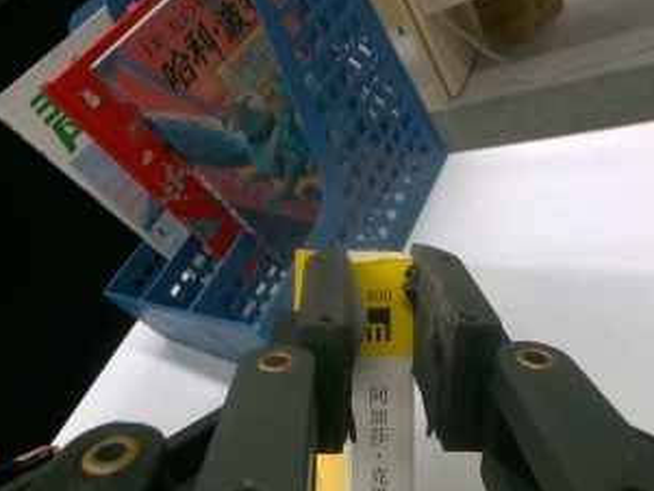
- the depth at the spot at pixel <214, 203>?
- 17.4 inches
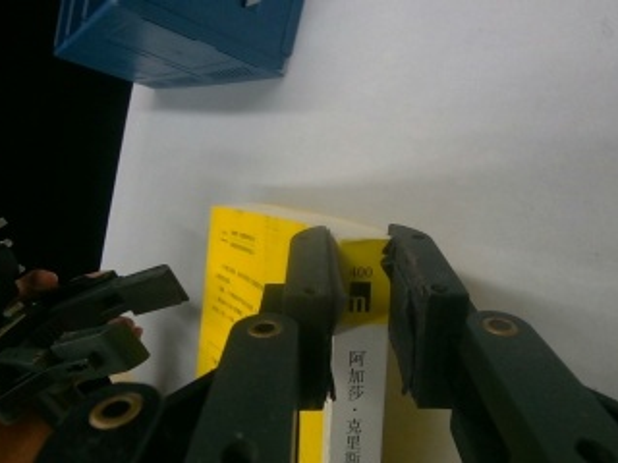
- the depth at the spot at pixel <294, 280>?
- 3.1 inches
